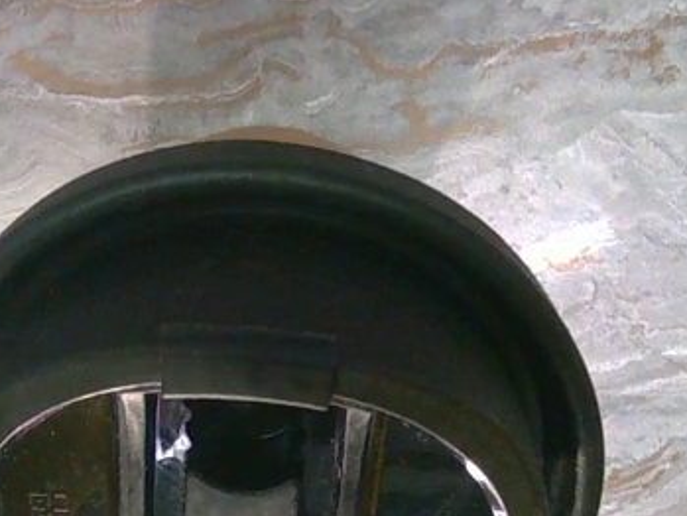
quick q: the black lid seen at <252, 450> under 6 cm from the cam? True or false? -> False.
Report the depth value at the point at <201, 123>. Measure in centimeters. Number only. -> 17.2
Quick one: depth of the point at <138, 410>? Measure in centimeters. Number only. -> 7.3
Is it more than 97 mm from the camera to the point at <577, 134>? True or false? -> True.
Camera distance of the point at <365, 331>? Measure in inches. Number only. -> 2.9
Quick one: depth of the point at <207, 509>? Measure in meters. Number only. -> 0.079
